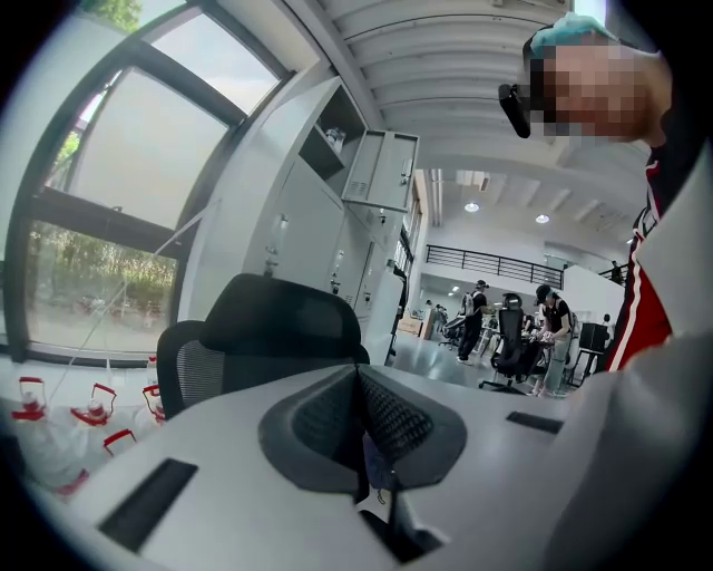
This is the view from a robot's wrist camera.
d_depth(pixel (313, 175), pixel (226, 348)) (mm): 199
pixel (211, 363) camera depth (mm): 258
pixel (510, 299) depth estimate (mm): 1576
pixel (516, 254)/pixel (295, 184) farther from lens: pixel (516, 254)
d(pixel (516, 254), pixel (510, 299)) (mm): 4754
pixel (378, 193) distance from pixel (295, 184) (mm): 326
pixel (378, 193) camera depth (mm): 611
